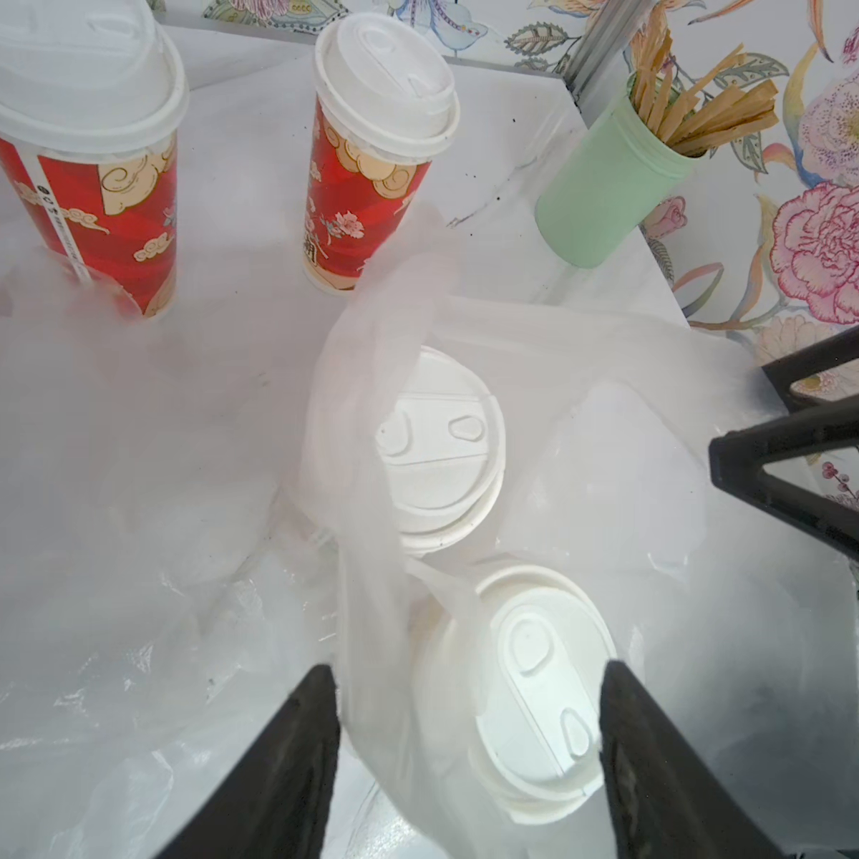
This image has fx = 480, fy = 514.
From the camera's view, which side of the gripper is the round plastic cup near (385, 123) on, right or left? left
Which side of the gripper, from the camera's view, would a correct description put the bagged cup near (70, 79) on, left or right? left
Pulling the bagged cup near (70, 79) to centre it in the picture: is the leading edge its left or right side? right
